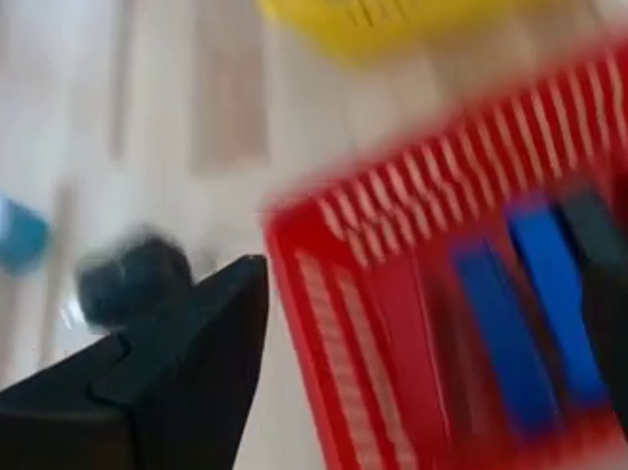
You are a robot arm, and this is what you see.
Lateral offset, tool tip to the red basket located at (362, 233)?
Left by 13 mm.
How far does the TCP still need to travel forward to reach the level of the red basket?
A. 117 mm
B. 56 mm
A. 117 mm
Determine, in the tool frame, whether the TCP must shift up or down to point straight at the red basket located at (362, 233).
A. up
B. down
B. down
